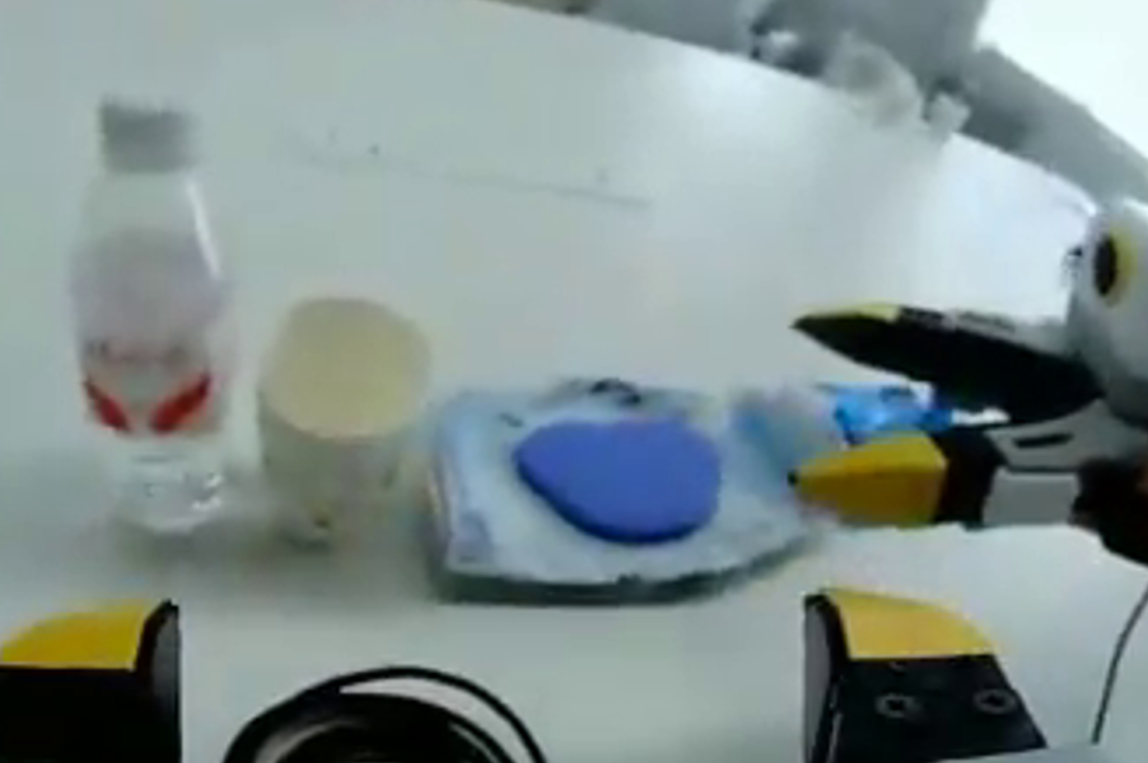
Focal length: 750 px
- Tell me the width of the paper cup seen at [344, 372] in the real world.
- Somewhere near 5.4 centimetres.
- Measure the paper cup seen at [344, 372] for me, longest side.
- 9.7 centimetres or so.
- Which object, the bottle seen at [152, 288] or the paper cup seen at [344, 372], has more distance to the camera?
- The farther one is the paper cup.
